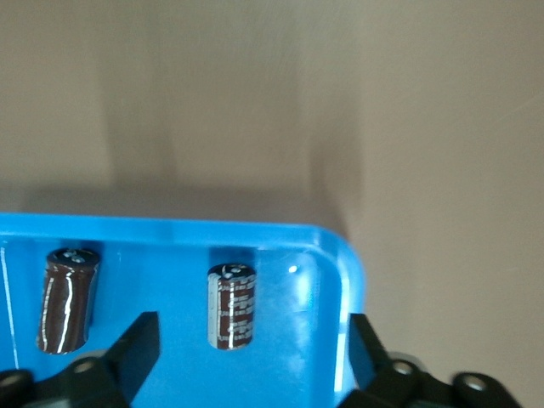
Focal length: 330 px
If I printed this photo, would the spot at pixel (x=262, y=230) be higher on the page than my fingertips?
Yes.

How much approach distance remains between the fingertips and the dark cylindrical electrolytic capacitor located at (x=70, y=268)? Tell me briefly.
About 1.3 in.

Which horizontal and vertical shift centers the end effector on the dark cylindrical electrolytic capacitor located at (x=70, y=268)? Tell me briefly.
Move 4.4 in to the left and 0.9 in up.

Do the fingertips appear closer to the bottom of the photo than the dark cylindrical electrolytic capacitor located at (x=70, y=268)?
Yes.

